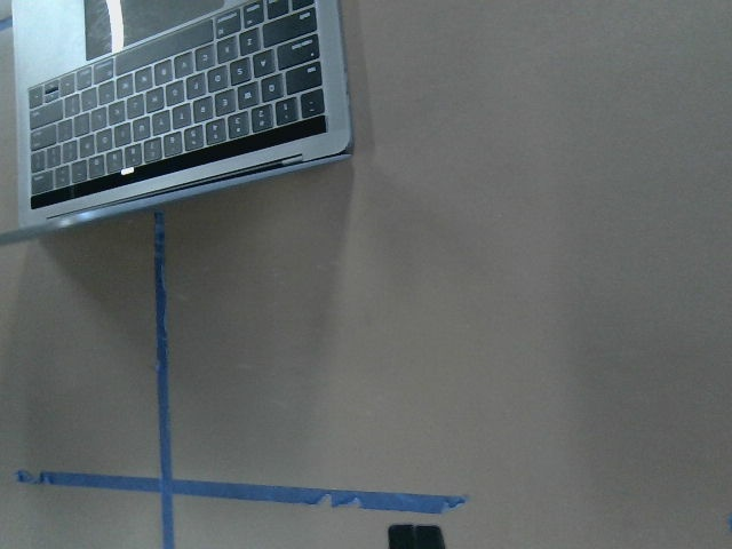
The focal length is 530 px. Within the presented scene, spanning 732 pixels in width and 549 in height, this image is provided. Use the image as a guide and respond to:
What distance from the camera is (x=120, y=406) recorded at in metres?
0.394

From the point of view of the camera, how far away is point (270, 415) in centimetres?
34.3

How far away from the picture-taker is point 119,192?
396mm

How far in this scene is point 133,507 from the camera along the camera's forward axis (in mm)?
383

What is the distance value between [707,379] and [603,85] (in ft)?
0.514

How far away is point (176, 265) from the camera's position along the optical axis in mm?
382

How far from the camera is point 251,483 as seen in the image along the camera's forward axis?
346 millimetres

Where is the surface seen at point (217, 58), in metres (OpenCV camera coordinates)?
(-0.104, -0.149, 0.367)

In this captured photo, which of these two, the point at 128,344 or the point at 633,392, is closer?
the point at 633,392

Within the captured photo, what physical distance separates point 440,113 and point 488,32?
0.172ft

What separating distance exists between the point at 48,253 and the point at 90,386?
0.118 m

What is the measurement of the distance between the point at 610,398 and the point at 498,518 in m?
0.088

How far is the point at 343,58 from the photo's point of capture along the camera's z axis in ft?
1.083

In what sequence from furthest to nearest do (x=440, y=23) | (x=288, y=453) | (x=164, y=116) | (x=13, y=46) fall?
(x=13, y=46) → (x=164, y=116) → (x=288, y=453) → (x=440, y=23)

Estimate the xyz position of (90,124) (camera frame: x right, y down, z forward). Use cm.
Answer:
(-21.6, -11.6, 41.3)

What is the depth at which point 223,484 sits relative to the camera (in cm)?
35.4

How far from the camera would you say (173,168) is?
1.236 ft

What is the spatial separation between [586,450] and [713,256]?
11.4cm

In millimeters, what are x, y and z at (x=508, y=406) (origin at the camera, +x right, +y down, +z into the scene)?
(76, 72, 286)

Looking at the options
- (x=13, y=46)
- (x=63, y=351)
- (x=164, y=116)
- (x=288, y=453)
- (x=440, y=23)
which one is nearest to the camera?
(x=440, y=23)

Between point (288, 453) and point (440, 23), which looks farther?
point (288, 453)

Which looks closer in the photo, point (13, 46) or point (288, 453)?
point (288, 453)

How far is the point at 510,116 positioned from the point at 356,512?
24.8 centimetres
